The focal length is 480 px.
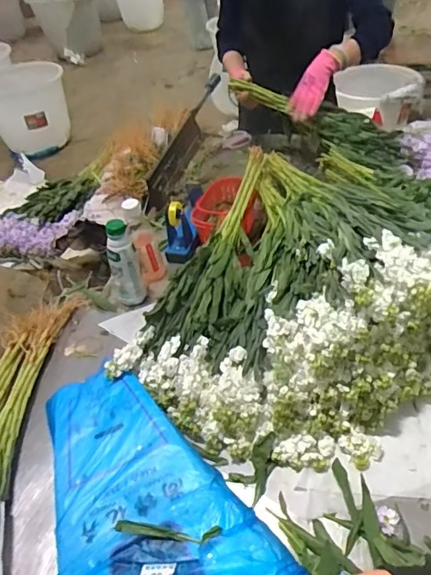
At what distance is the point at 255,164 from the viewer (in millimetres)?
1203

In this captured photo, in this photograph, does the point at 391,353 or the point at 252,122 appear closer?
the point at 391,353

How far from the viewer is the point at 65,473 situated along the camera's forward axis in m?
0.746

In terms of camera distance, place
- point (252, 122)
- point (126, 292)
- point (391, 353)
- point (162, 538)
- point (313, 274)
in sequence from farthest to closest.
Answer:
point (252, 122) > point (126, 292) > point (313, 274) > point (391, 353) > point (162, 538)

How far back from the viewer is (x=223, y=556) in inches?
24.11

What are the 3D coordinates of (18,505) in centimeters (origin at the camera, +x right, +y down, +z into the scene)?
(-32.5, 36.0, 77.9)

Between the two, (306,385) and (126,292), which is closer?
(306,385)

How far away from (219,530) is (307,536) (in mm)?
138

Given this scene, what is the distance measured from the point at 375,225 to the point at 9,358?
0.751 m

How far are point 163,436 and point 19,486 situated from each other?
26.7 centimetres

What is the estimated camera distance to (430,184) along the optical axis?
0.991 meters

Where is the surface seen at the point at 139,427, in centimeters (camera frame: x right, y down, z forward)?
(-12.6, 23.5, 78.7)

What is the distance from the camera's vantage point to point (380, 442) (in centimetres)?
76.8

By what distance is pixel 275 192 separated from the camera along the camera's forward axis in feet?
3.810

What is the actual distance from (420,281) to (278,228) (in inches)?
14.29

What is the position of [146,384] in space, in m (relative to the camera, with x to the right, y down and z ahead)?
(-0.125, 0.178, 0.866)

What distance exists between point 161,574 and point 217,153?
1.328 metres

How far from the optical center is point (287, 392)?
76.0cm

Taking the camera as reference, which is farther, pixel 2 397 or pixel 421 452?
pixel 2 397

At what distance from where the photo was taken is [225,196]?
1.339 meters

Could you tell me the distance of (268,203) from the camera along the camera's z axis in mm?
1130

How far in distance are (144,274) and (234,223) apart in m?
0.242

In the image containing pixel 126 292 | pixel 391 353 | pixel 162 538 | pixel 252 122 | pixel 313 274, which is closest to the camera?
pixel 162 538
